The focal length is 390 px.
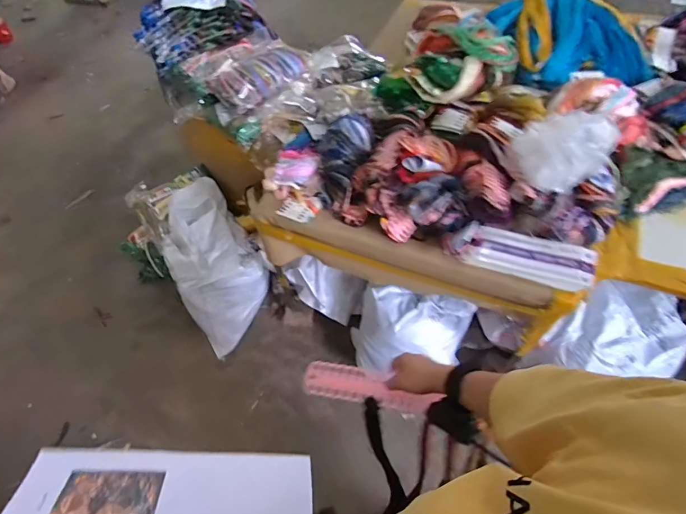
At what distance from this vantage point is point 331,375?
696 mm

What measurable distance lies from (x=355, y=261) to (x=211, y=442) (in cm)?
80.5

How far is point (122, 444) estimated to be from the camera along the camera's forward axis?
130.0 cm

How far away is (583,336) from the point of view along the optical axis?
1132 mm

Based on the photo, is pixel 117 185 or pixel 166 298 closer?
pixel 166 298

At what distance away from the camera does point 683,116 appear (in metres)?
1.078

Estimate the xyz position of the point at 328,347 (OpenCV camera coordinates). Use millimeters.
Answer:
(-56, 353, 1524)

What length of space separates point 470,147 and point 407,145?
192 mm

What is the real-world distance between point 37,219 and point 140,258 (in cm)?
75.2

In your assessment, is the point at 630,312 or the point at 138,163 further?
the point at 138,163

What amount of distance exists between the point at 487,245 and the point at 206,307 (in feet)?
3.291

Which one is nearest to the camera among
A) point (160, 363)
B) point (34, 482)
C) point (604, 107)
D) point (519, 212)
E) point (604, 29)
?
point (34, 482)

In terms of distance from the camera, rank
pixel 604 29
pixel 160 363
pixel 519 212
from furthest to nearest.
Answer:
pixel 160 363, pixel 604 29, pixel 519 212

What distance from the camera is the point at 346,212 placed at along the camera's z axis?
1.044 m

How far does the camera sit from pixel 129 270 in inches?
70.22

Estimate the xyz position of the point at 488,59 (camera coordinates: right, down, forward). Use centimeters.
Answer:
(40.3, -55.1, 110.7)

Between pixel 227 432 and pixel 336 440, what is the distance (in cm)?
38.1

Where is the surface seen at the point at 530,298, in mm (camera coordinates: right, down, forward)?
(422, 93, 902)

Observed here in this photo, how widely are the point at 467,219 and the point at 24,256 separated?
6.364 ft

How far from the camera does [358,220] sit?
103.7 cm

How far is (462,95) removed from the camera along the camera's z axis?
1143 millimetres

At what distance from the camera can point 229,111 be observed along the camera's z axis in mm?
1230
